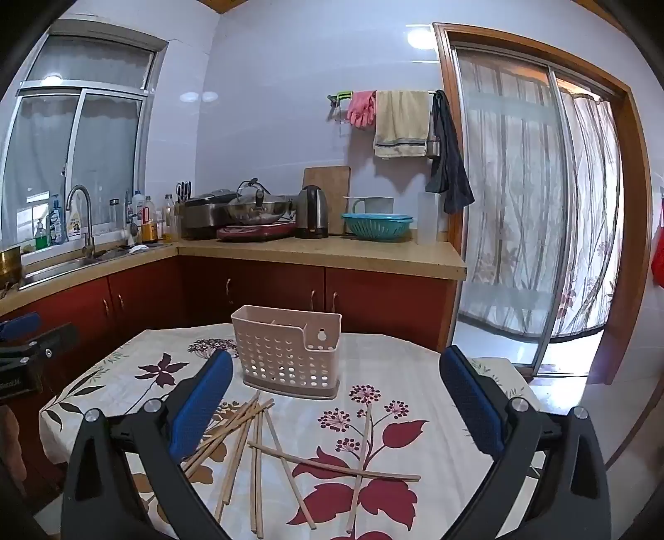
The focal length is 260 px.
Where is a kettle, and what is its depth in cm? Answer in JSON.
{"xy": [312, 203], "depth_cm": 101.5}
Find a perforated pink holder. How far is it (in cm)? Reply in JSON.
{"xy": [286, 349], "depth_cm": 39.4}
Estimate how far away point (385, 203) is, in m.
1.021
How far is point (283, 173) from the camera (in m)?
1.320
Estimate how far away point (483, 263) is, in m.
1.248
